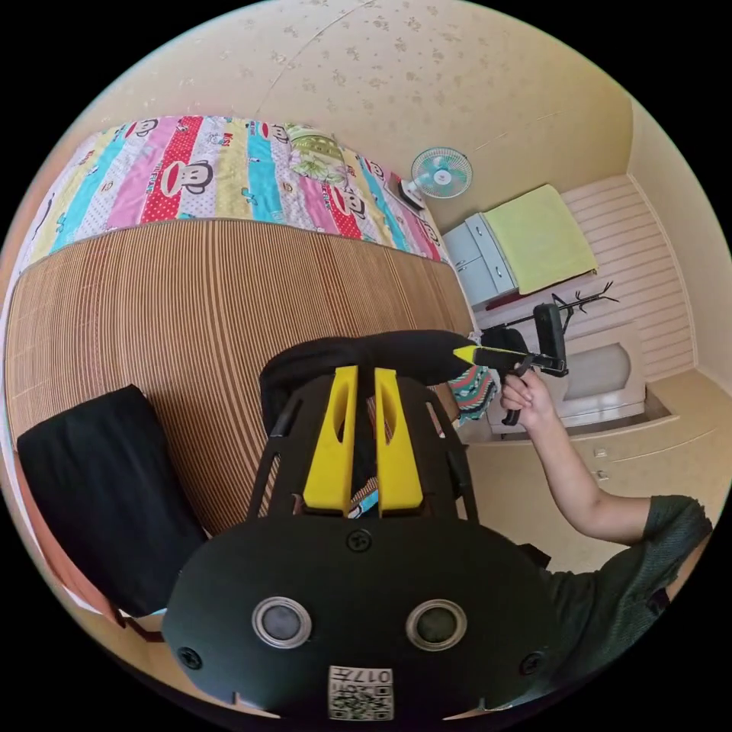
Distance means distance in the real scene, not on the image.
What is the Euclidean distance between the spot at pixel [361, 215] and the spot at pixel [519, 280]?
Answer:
Looks like 67.0in.
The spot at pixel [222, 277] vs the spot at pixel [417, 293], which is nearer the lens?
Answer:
I'd say the spot at pixel [222, 277].
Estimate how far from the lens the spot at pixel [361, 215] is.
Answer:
I'd say 29.2in.
